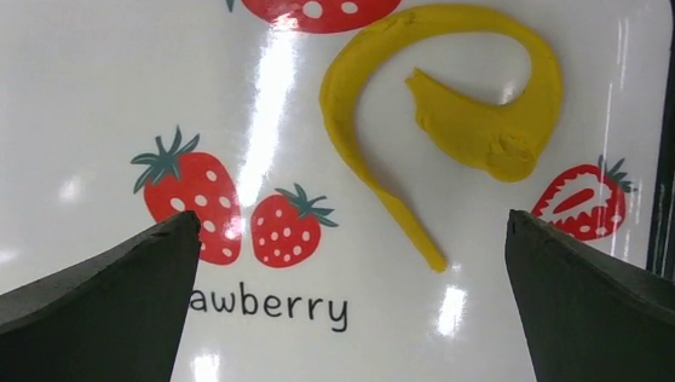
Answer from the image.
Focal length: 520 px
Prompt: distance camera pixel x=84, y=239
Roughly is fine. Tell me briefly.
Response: Pixel x=84, y=239 sits 260 mm from the camera.

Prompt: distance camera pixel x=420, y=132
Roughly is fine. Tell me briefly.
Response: Pixel x=420, y=132 sits 206 mm from the camera.

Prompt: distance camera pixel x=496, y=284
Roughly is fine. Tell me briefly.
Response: Pixel x=496, y=284 sits 216 mm from the camera.

